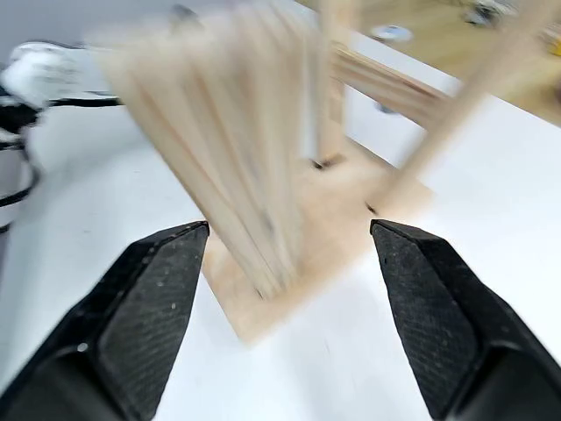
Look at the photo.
> Tell me how far into the scene the spot at column 337, row 113 sits, measured from the camera.
around 26.7 cm
> Depth to the spot at column 427, row 401, please.
around 6.6 cm
> Estimate the distance from the camera to the spot at column 10, row 110.
around 26.5 cm
> Depth check: is the spot at column 322, row 148 in front of the spot at column 474, row 290 from the camera's point of view?
nope
> Who's farther from the camera here, the spot at column 461, row 310 or the spot at column 12, row 86?
the spot at column 12, row 86
> I'd like to know the distance between the spot at column 461, row 310 and the spot at column 10, row 110.
around 40.1 cm
> Work out how far the spot at column 12, row 86 is from the spot at column 474, row 290.
around 39.6 cm
